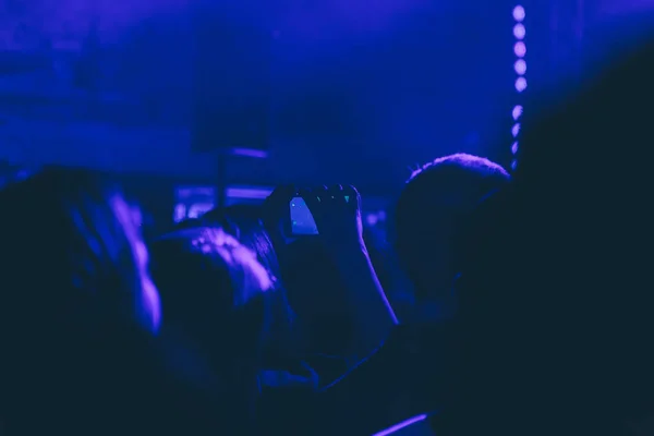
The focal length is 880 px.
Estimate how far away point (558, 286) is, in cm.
87.2
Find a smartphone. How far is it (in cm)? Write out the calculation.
Position in the image: (303, 218)
Endpoints: (292, 234), (346, 195)
Span in the image = sqrt((346 - 292)**2 + (234 - 195)**2) = 67 px
Real span ~ 10.0 cm
Distance from the camera = focal length * real span / span in the image = 880 * 10.0 / 67 = 131.3 cm
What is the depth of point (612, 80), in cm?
88.2
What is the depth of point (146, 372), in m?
0.953
